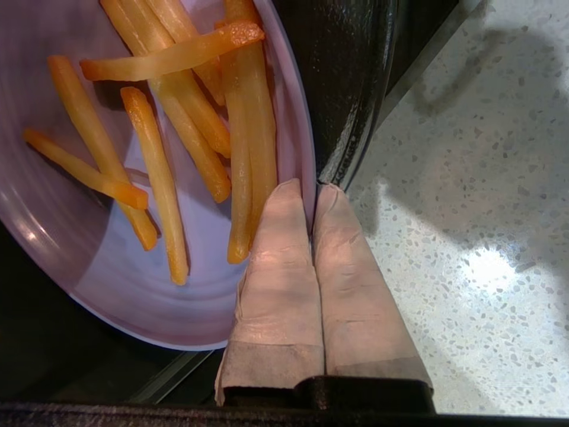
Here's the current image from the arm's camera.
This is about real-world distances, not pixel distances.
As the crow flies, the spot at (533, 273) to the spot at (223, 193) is 14.2 cm.
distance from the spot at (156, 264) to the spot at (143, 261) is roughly 0.8 cm
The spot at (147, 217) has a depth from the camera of 17.8 cm.
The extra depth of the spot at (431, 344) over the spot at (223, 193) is 6.9 cm.
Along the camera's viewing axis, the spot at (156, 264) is 18.4 cm out.
